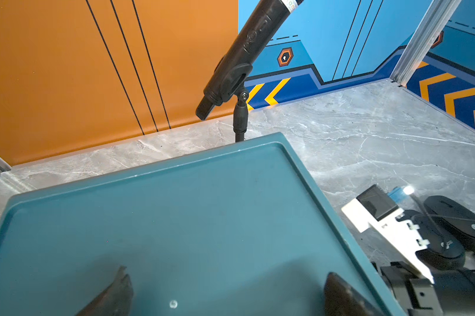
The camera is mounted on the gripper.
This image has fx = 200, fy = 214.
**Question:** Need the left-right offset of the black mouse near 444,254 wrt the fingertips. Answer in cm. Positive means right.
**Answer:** +32.0

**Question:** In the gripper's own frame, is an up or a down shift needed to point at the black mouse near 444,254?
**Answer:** down

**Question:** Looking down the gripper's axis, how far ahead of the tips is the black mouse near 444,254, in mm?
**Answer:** 148

